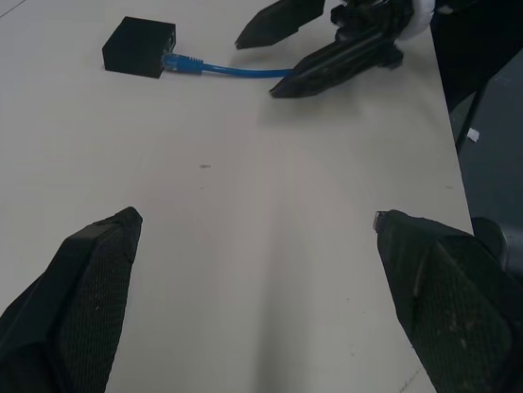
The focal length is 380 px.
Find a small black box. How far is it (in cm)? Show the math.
Location: (134, 49)
Endpoints: (107, 41), (170, 51)
Span in the image = sqrt((170 - 107)^2 + (51 - 41)^2) = 64 px
Physical span ≈ 4.8 cm
Distance = focal length * physical span / span in the image = 380 * 4.8 / 64 = 28.5 cm
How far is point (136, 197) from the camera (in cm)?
21.4
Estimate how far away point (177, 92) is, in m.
0.279
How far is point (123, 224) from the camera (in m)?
0.092
